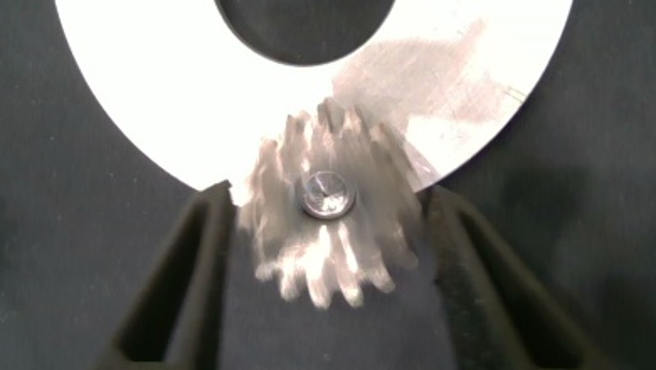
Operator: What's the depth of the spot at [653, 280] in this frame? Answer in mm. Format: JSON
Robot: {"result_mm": 177}
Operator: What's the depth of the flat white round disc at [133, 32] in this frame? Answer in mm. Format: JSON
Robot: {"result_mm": 150}
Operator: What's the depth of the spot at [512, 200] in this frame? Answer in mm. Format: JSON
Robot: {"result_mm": 169}
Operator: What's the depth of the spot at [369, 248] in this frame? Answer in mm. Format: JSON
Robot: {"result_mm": 122}
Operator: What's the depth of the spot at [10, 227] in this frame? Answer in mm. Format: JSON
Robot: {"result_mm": 173}
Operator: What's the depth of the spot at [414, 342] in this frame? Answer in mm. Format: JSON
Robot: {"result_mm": 184}
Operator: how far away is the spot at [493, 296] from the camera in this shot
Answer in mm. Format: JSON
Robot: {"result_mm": 91}
